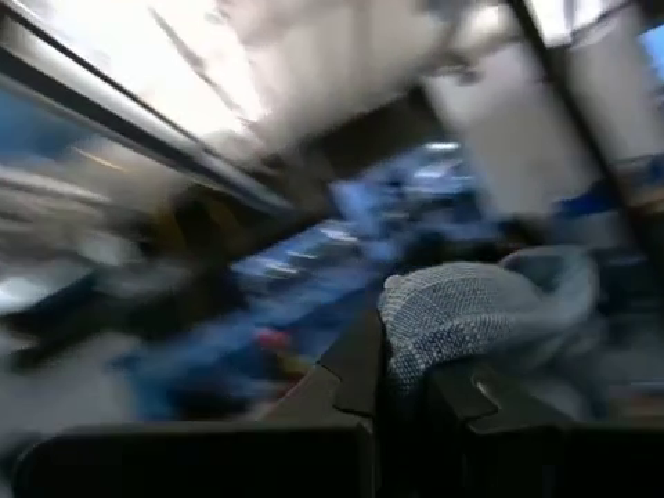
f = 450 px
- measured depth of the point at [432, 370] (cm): 7.3
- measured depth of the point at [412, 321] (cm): 8.6
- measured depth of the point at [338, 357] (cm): 7.8
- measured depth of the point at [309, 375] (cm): 7.1
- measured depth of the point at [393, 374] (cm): 8.2
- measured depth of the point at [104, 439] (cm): 3.6
